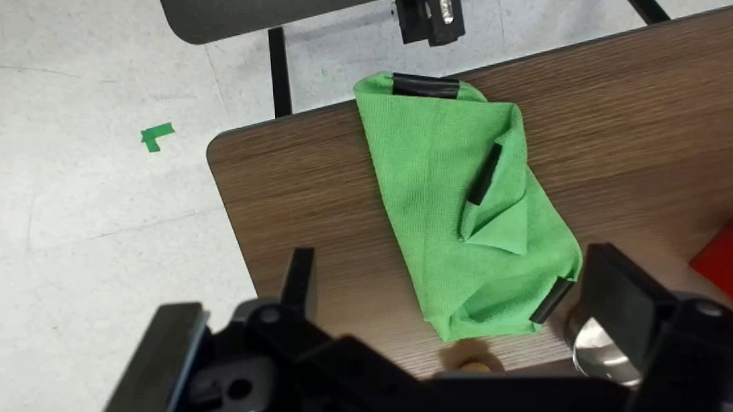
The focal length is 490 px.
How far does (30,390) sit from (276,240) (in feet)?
4.40

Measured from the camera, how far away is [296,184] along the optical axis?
396 mm

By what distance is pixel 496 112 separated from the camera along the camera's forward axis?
0.36m

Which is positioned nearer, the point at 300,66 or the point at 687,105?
the point at 687,105

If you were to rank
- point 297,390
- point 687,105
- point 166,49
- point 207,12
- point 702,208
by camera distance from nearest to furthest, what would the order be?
point 297,390
point 207,12
point 687,105
point 702,208
point 166,49

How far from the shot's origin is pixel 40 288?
4.023ft

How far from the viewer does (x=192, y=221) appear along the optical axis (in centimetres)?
116.8

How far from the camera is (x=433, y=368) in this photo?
47.0 cm

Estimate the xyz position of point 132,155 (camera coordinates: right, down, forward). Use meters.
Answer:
(-0.523, -0.113, 1.107)

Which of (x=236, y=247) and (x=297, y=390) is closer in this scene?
(x=297, y=390)

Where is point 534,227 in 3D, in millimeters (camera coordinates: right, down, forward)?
(134, 17, 392)

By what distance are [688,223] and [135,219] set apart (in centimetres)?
110.7

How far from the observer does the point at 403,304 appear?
0.44 m

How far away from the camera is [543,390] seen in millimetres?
91

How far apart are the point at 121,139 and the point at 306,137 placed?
869mm

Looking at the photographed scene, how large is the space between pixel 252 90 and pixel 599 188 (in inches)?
32.63

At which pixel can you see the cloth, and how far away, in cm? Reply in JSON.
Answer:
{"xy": [423, 182], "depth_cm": 37.2}

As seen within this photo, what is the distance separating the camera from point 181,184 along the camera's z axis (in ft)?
3.72
